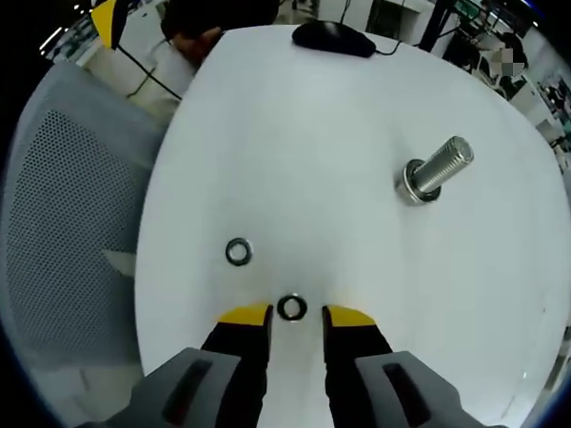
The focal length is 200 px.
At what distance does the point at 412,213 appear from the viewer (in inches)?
5.35

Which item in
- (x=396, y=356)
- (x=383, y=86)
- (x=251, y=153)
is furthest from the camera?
(x=383, y=86)

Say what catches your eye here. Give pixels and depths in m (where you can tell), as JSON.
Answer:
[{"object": "washer", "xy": [291, 307], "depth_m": 0.123}, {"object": "bolt", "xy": [434, 172], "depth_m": 0.101}, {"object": "mouse", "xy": [334, 39]}]

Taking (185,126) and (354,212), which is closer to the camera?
(354,212)

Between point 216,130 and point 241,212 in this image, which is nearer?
point 241,212

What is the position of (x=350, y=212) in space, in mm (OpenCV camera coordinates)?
(46, -1, 138)

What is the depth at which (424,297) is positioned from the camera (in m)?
0.118

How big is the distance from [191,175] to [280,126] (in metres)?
0.085

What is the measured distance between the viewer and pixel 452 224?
13.1 cm

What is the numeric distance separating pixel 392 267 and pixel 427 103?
200 millimetres

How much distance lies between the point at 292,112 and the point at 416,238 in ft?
0.485

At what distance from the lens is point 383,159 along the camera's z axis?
149mm

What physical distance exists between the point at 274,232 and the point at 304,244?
22 millimetres

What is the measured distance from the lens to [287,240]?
0.135 m

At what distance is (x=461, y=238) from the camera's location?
0.418 feet

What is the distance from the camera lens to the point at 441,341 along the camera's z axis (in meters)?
0.105

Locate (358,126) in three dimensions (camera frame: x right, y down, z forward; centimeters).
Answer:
(6.4, -7.8, 15.9)

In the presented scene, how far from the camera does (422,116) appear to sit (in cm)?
16.3
